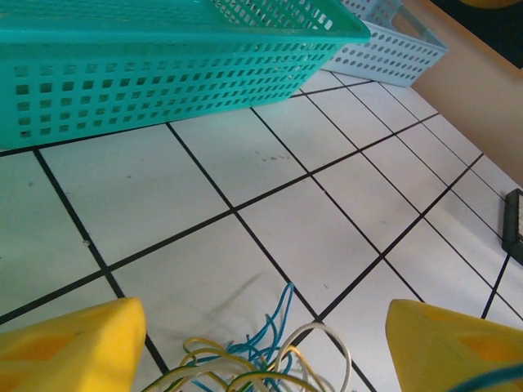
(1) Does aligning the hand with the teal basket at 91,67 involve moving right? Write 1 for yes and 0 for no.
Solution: 0
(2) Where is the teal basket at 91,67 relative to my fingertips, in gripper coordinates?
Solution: left by 9.3 cm, then up by 5.9 cm, then forward by 11.7 cm
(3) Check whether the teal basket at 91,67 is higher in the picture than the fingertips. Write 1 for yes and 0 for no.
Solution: 1
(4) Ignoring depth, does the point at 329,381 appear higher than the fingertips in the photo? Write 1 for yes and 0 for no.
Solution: 0
